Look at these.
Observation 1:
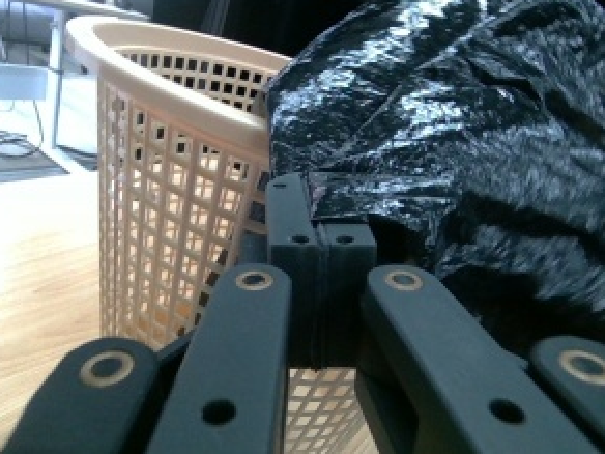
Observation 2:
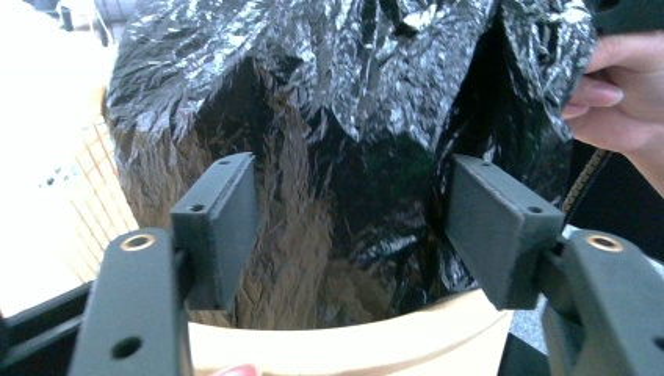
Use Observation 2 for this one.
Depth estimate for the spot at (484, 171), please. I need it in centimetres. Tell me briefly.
About 9.8 cm.

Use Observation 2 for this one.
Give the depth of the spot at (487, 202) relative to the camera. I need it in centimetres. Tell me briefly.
Somewhere near 8.9 cm.

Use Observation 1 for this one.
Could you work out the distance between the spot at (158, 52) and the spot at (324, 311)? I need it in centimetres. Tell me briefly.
roughly 26.1 cm

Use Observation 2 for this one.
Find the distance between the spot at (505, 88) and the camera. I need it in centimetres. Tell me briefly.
Roughly 12.8 cm from the viewpoint.

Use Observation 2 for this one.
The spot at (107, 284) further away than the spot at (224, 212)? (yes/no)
No.

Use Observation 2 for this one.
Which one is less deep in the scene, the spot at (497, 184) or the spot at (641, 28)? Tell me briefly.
The spot at (497, 184) is closer to the camera.

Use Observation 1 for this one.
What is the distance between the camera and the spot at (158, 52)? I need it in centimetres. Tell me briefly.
Looks like 29.3 cm.

